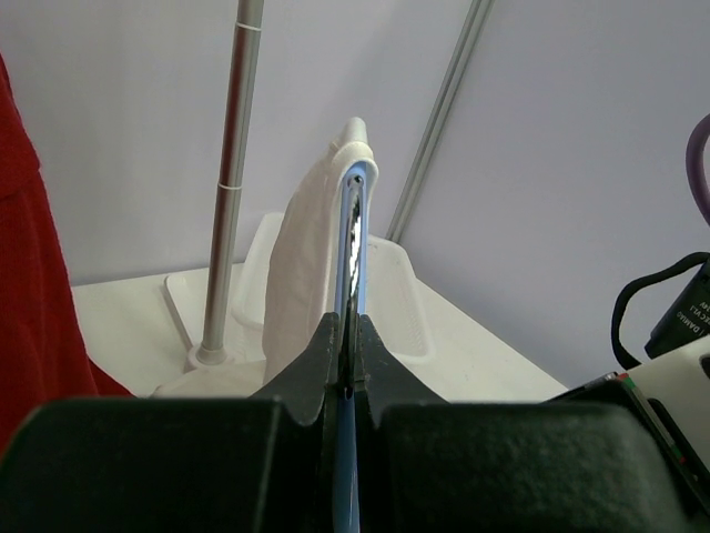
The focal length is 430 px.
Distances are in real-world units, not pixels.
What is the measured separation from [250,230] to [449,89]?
0.519 metres

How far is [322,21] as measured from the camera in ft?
2.152

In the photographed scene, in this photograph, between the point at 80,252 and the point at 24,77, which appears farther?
the point at 80,252

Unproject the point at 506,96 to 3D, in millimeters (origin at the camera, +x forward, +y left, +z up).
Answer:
(854, -298, 347)

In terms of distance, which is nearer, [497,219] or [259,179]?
[259,179]

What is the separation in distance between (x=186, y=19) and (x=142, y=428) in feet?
2.041

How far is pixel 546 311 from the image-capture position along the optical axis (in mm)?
856

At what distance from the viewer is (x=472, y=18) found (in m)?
0.861

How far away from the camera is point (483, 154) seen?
0.906m

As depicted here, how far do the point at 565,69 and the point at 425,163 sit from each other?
0.332m

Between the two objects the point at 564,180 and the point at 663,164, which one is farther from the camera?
the point at 564,180

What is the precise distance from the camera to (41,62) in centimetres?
45.8

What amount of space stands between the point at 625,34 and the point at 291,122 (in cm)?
57.0

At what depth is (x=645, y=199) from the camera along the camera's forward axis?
2.354 ft

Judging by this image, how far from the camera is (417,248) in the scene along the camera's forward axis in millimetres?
1054

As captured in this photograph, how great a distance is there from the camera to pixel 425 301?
35.09 inches

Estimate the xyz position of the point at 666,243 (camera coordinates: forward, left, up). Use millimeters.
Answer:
(705, -510, 44)
